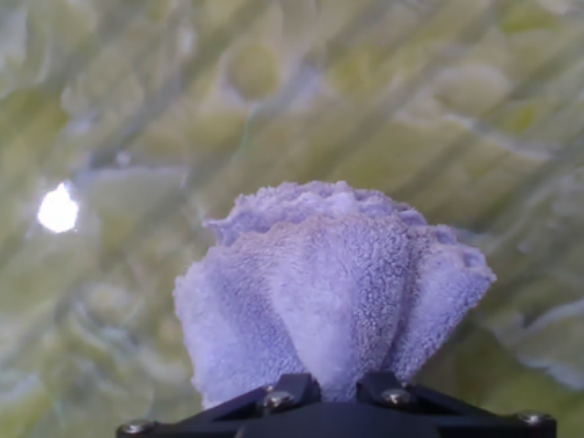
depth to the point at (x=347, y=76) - 30.4 cm
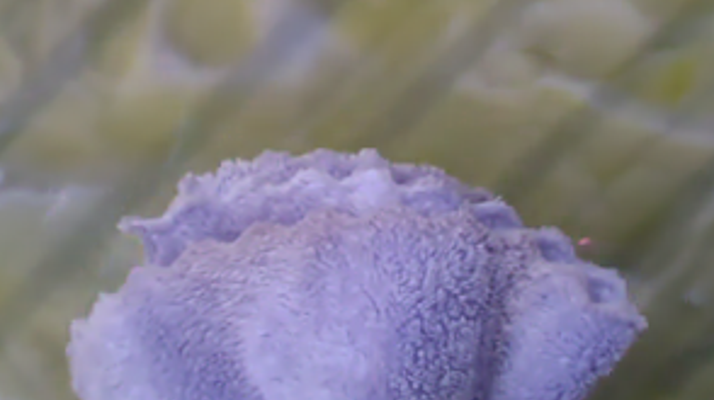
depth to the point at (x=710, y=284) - 33.9 cm
